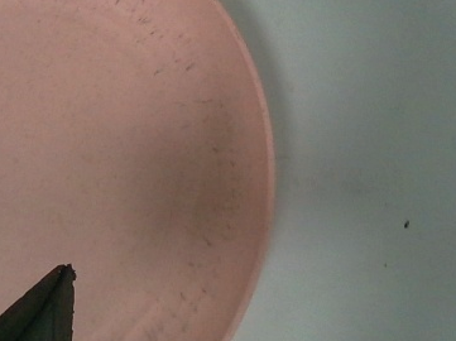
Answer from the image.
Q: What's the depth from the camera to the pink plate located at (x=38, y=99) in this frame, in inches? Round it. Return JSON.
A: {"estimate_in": 9}
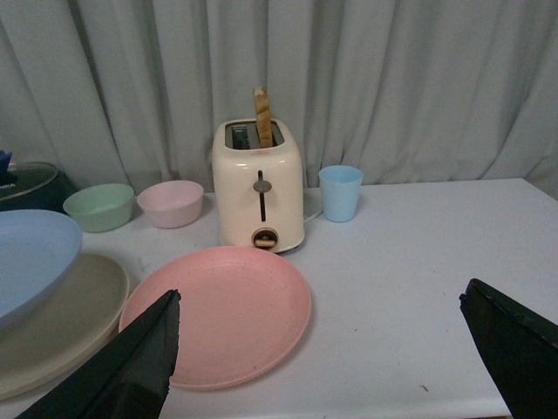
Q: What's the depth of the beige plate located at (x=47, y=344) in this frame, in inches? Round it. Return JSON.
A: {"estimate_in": 16}
